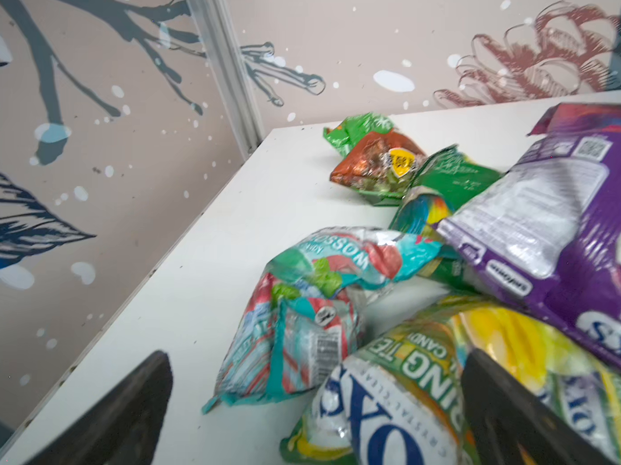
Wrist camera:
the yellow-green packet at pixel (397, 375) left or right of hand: right
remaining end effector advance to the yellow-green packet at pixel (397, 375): 1 cm
